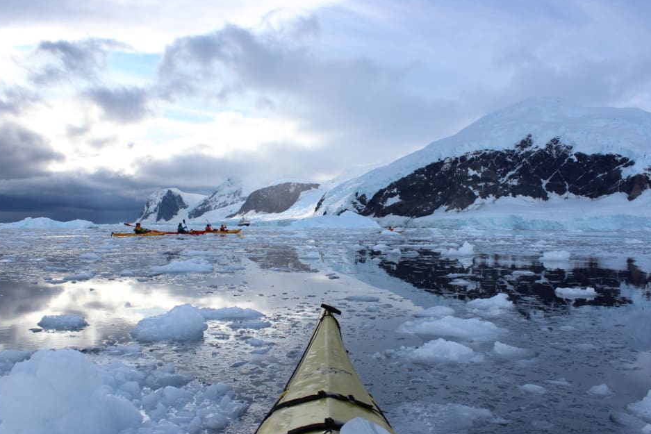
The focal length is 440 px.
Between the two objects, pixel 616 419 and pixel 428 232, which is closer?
pixel 616 419

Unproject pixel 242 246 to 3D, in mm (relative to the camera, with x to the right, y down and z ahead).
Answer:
(-4779, 1677, 25126)

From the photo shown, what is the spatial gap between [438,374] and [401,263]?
11311mm

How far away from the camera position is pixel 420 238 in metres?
36.7

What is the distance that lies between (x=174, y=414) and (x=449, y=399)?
7.93ft

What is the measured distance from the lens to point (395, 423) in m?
3.55

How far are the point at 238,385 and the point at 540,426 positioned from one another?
2.65 m

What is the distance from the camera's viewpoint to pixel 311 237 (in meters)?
36.3

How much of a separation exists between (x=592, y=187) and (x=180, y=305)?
283 feet

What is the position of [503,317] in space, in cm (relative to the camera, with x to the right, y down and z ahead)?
(292, 166, 734)

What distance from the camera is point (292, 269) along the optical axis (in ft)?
46.3

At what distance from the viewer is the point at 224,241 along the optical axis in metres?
29.8

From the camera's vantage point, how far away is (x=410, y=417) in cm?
367

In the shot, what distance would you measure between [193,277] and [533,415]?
989 centimetres

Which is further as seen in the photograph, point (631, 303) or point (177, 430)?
point (631, 303)

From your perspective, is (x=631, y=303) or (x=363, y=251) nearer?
(x=631, y=303)

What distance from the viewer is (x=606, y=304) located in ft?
27.7

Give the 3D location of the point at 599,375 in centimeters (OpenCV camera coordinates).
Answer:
(286, 165, 469)

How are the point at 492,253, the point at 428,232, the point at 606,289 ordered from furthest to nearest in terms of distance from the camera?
the point at 428,232 > the point at 492,253 > the point at 606,289

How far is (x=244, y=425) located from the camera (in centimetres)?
348

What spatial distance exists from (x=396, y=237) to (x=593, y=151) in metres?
57.9

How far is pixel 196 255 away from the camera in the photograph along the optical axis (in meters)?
18.3

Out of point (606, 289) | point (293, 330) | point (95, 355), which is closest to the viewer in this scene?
point (95, 355)
